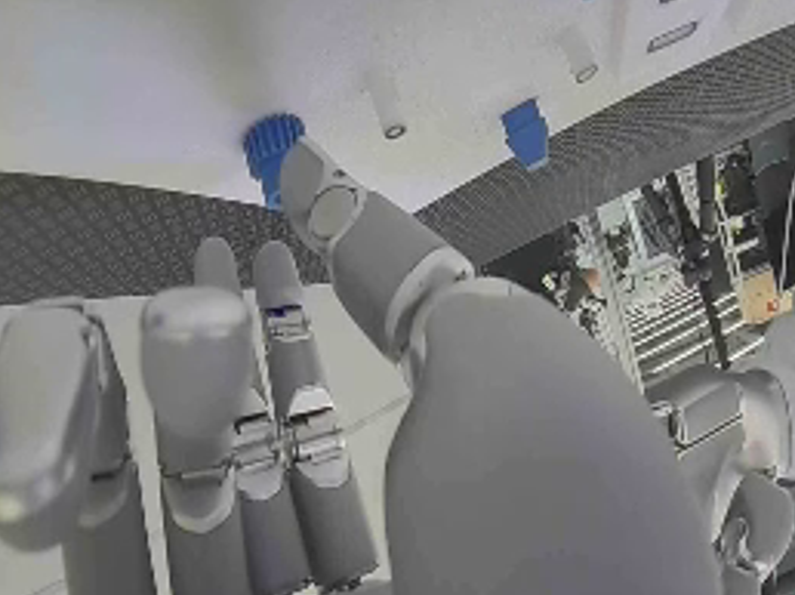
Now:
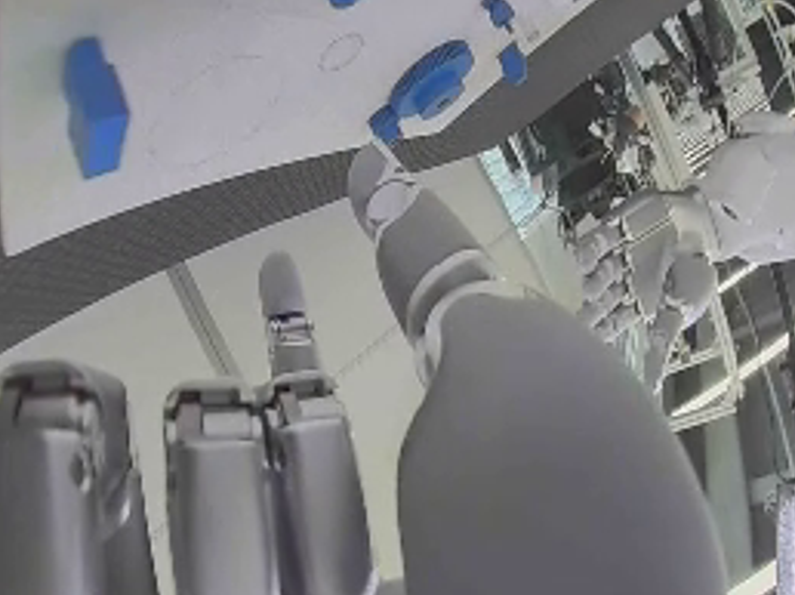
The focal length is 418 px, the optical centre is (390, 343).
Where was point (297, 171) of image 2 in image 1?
[105, 211]
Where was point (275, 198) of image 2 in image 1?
[79, 256]
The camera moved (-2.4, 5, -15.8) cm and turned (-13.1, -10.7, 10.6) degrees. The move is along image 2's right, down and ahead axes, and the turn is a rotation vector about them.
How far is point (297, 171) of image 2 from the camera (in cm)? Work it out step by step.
In image 1: (105, 211)
Lens distortion: too large to triangulate
Depth by eye ≈ 30.7 cm
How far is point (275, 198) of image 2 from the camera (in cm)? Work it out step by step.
In image 1: (79, 256)
Lens distortion: too large to triangulate
Depth by eye ≈ 33.3 cm
